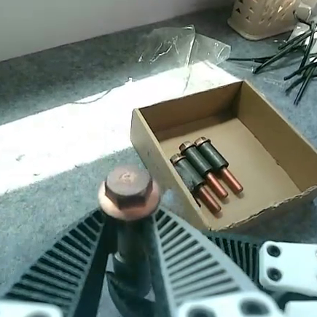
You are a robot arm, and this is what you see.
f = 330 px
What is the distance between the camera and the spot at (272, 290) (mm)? 139 mm.
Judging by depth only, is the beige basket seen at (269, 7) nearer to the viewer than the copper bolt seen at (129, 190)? No.
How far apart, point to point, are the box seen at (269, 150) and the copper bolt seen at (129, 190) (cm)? 32.5 cm.
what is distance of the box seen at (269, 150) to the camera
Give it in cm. 39.7 cm.
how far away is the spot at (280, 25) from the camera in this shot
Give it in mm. 562 mm.
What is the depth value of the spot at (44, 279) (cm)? 8.9 cm.
